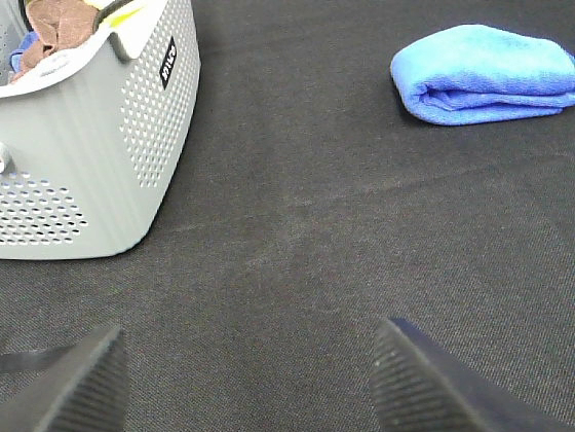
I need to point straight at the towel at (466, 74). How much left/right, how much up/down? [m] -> 0.213 metres right, then 0.034 metres up.
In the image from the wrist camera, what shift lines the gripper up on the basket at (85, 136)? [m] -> 0.104 metres left, then 0.006 metres up.
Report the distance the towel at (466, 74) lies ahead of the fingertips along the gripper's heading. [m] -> Roughly 0.392 metres.
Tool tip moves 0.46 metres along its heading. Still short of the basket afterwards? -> No.
